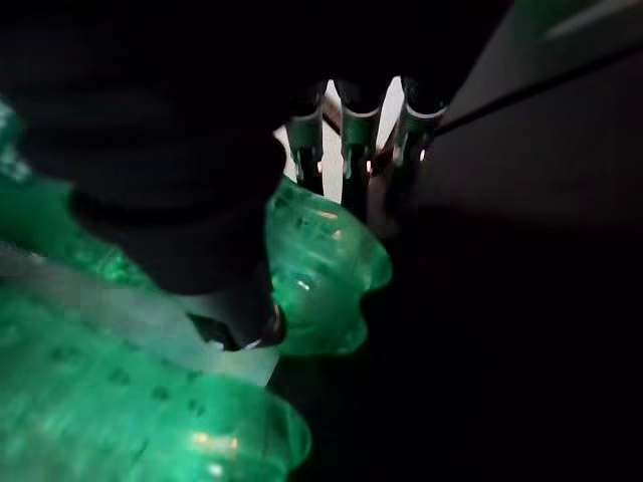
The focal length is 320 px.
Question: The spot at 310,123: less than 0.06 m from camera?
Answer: no

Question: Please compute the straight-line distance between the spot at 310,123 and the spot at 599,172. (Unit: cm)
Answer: 9.6

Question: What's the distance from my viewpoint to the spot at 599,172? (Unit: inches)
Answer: 3.7

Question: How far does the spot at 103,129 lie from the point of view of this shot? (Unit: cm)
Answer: 4.3

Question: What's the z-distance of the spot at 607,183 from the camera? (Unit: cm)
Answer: 9.2

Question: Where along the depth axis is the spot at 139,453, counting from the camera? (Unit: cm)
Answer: 9.9

